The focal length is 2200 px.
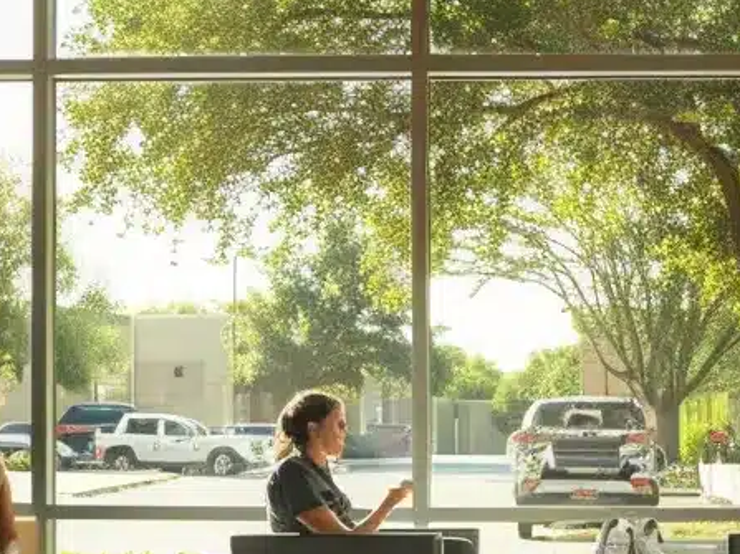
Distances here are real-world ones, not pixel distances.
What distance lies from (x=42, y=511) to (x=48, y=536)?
109 millimetres

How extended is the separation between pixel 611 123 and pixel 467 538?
186 cm

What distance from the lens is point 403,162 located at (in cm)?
908

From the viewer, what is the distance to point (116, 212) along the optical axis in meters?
9.23

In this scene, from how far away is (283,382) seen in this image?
9.10 m

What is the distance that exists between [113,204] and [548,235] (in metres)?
1.81

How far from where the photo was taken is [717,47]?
8.92m

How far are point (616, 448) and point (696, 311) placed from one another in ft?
2.13

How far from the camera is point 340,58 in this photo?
29.7ft

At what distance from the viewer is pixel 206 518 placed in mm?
9108

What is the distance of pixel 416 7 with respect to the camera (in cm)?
900

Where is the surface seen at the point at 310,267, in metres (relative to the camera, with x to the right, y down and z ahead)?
(-0.24, -0.04, 9.11)

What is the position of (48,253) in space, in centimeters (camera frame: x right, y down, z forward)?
(-131, -9, 923)

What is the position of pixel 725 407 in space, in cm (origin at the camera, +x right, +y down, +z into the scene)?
(145, 53, 888)

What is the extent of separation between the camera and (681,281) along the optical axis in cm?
892

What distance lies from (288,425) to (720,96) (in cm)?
233

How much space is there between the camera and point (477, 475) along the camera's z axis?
898cm

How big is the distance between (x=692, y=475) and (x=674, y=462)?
92mm
